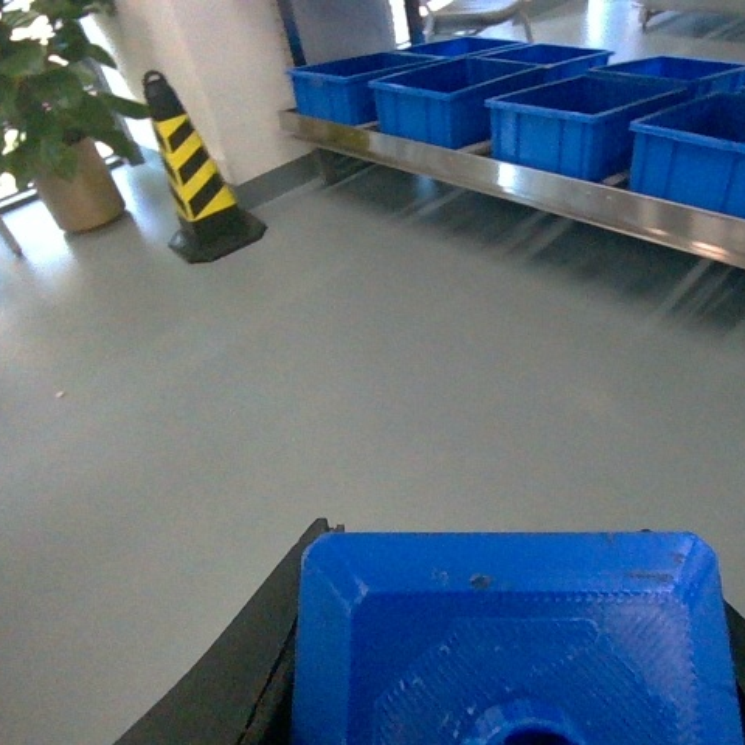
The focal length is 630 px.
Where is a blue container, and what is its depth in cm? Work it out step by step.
Pixel: (461, 637)
Opposite edges: (297, 638), (727, 638)
Size in the image = 727 − 297 = 430 px
Real size ≈ 4.6 cm
Depth = focal length × real size / size in the image = 630 × 4.6 / 430 = 6.7 cm
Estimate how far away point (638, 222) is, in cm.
151.7
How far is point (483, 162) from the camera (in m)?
1.797
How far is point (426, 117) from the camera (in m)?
1.938
